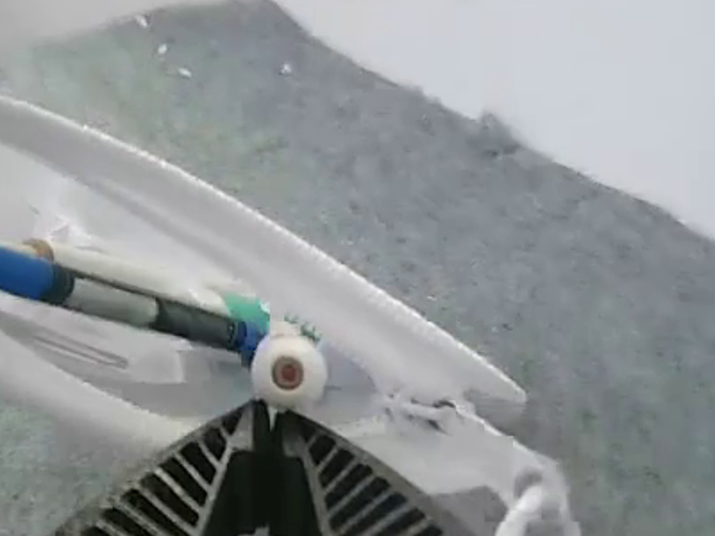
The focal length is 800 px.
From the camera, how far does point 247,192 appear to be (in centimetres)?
41.8

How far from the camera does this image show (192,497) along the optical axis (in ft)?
0.354

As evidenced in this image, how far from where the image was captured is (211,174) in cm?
42.8

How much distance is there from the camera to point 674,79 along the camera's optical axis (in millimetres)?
427

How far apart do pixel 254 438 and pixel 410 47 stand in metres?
0.458

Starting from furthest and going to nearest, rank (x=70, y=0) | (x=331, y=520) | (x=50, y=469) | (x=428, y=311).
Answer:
(x=70, y=0) → (x=428, y=311) → (x=50, y=469) → (x=331, y=520)

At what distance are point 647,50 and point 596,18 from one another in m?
0.034

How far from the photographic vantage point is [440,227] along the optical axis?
1.347 feet

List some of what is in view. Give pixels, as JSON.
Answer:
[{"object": "round end cap", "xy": [286, 368]}]

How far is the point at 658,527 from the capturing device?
0.277 meters

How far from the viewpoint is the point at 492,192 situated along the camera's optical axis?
0.441 meters

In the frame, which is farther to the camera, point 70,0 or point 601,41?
point 70,0

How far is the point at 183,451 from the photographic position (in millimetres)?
116

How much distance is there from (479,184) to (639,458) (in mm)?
189

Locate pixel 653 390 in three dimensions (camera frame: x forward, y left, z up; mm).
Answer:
(335, -121, -50)

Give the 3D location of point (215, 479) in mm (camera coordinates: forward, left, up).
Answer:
(110, 20, -29)

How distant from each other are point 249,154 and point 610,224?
197 millimetres

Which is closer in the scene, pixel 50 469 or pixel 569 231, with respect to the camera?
pixel 50 469
